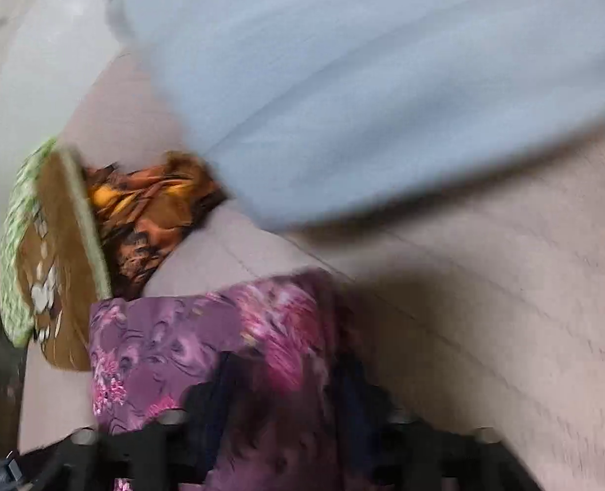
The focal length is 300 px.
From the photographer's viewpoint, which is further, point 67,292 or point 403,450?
point 67,292

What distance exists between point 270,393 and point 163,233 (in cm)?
24.5

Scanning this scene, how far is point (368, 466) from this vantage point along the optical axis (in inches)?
2.35

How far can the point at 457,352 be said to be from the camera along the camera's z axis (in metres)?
0.122

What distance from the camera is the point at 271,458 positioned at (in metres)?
0.082

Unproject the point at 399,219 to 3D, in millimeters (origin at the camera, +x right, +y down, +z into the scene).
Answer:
(59, -17, 179)

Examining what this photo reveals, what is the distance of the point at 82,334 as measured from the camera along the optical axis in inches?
10.45

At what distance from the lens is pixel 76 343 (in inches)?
10.88

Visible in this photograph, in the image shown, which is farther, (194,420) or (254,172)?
(254,172)

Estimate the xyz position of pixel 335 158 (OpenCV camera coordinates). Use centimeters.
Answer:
(1.2, -3.2, 10.6)

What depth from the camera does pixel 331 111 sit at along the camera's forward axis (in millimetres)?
100

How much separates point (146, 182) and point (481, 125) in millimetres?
301

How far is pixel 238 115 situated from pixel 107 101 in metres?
0.289

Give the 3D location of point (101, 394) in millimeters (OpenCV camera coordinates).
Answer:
(-145, 105, 163)

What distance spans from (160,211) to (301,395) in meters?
0.256

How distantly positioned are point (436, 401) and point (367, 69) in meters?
0.139

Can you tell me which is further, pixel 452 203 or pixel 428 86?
pixel 452 203

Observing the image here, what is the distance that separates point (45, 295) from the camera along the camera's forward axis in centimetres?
38.6

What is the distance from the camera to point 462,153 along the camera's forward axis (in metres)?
0.093

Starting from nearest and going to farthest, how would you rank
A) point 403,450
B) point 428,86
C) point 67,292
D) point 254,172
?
point 403,450, point 428,86, point 254,172, point 67,292

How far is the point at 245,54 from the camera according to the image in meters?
0.100

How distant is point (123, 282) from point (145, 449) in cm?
28.3

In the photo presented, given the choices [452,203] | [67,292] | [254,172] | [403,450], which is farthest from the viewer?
[67,292]
